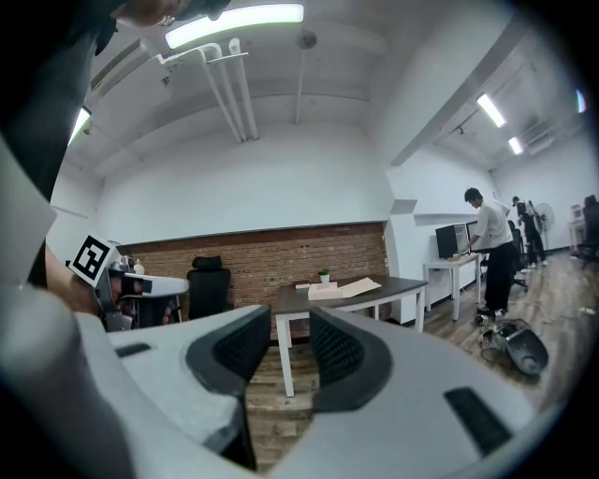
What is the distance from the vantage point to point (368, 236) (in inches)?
67.93

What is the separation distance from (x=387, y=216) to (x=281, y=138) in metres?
1.781

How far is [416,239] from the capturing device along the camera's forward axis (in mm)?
1523

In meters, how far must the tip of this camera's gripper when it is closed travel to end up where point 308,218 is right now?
1.518

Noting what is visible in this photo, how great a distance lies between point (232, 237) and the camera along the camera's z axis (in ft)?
5.449

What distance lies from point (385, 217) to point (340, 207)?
0.633 meters

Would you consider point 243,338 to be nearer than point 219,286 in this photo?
Yes

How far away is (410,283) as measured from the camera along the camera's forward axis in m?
0.936

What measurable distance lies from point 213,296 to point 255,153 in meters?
1.818

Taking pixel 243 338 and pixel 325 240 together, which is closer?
pixel 243 338

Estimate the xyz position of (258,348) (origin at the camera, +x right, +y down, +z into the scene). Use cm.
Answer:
(-2.7, 8.4, 9.1)

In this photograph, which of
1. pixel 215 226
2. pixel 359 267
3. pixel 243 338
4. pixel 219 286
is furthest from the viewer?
pixel 359 267

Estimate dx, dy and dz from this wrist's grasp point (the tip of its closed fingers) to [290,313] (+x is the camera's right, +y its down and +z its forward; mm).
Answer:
(-13, 405, 697)

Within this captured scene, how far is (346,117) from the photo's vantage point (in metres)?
1.746

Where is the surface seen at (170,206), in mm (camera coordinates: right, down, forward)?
(-1676, -450, 1534)

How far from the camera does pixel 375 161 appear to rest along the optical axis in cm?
172.9

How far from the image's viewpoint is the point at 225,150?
1.670 meters

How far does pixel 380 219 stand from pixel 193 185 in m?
2.486

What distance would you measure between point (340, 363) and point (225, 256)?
1792 millimetres

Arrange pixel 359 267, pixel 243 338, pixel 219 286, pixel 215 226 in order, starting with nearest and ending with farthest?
pixel 243 338
pixel 219 286
pixel 215 226
pixel 359 267

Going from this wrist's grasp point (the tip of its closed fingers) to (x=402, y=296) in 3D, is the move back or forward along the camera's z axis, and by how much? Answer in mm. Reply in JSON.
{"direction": "forward", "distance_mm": 736}

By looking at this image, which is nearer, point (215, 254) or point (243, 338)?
point (243, 338)

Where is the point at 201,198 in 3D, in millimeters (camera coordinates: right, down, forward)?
(-1166, -513, 1563)

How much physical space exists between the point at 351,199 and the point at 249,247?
4.534 feet

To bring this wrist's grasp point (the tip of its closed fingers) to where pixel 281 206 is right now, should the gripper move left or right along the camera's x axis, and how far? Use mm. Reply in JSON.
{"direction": "left", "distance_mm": 139}

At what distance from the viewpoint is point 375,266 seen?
5.489ft

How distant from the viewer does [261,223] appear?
5.103ft
